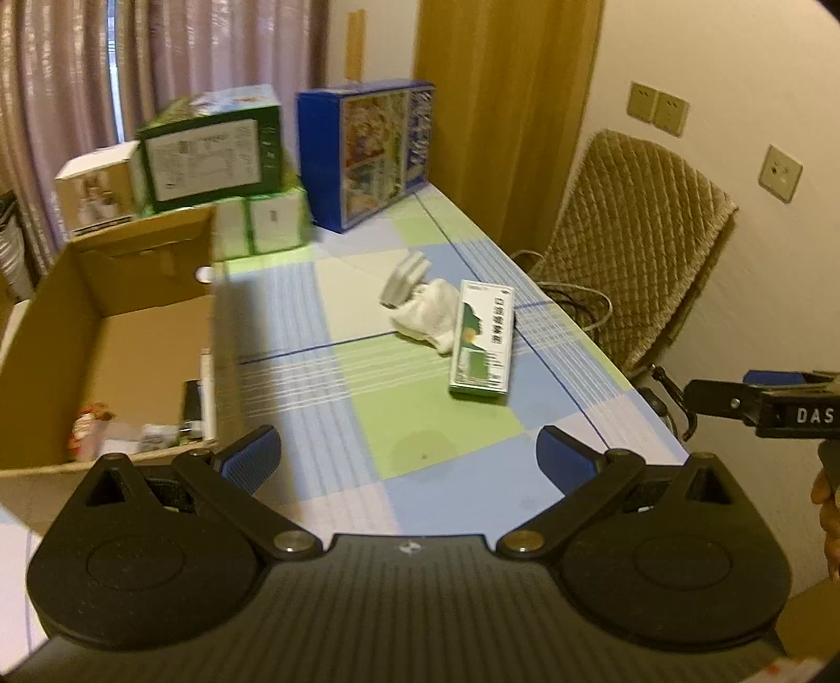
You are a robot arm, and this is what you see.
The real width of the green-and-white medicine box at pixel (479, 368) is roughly 57mm.
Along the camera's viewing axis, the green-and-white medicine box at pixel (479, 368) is 375mm out.
